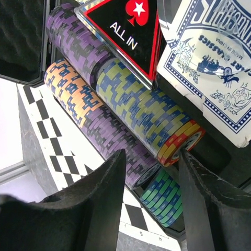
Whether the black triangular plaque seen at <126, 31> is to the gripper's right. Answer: no
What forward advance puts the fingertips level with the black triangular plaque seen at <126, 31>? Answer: 4.4 cm
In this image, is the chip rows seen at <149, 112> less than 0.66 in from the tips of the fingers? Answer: no
